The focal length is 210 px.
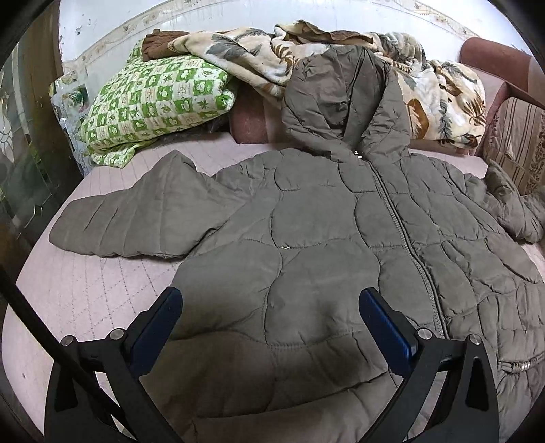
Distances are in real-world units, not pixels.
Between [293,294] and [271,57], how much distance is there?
0.500 metres

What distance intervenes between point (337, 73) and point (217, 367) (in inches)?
19.58

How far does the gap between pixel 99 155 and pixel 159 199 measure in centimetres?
51.7

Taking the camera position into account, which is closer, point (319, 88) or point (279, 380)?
point (279, 380)

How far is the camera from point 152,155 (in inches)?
18.19

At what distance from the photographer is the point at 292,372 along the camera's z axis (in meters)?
0.119

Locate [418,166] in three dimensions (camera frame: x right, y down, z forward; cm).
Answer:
(27.5, -11.4, 31.1)

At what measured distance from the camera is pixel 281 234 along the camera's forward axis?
0.710 feet

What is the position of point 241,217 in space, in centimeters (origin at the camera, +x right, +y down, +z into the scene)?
(-3.5, -1.2, 23.9)

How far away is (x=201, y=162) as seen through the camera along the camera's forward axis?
0.423 meters

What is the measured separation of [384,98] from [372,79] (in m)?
0.059

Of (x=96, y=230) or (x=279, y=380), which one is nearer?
(x=279, y=380)

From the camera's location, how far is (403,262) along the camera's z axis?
18.1 centimetres

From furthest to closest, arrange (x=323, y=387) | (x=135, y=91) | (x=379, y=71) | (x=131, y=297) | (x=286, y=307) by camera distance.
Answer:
(x=135, y=91), (x=379, y=71), (x=131, y=297), (x=286, y=307), (x=323, y=387)

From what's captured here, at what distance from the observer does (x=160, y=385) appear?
107 millimetres

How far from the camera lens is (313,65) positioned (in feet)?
1.063

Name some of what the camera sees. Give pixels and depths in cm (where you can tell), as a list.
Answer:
- large grey-green quilted hooded jacket (324, 239): 21.0 cm
- green checked quilt (160, 99): 36.3 cm
- pink quilted bed (78, 290)
- leaf-print blanket (443, 95)
- dark cabinet (31, 136)
- striped cushion (514, 150)

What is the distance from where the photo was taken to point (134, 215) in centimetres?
24.7
